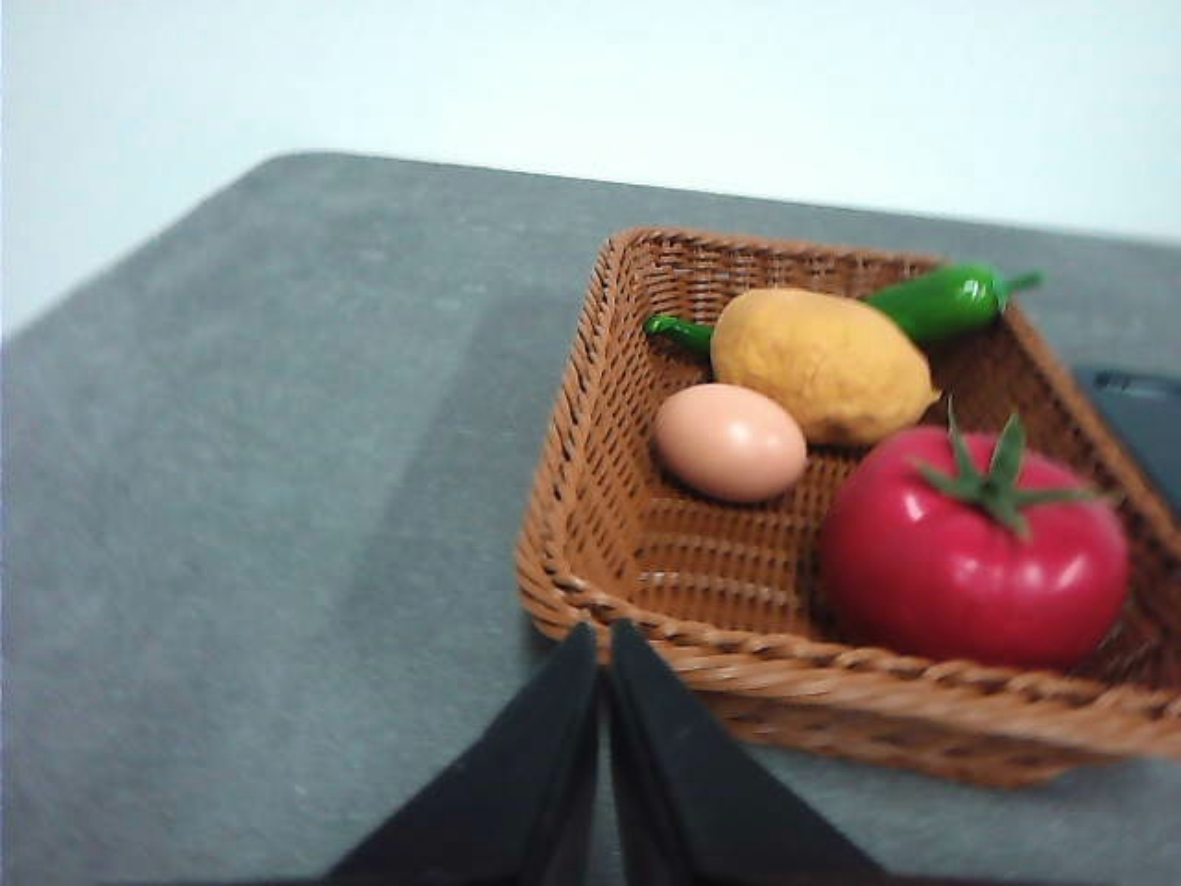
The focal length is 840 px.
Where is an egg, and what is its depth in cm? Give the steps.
Pixel: (729, 443)
Edges: (652, 443), (807, 443)
Apparent size = 807 - 652 = 155 px
Physical size ≈ 5.8 cm
Distance from the camera = focal length · physical size / apparent size = 840 · 5.8 / 155 = 31.4 cm
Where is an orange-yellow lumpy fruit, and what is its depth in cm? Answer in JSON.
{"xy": [825, 364], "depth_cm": 33.2}
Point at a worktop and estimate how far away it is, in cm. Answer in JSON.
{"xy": [277, 554], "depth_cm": 29.3}
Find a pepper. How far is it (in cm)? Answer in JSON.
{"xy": [940, 301], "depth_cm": 37.8}
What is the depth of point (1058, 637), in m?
0.218
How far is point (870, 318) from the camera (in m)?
0.346
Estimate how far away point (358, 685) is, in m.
0.250
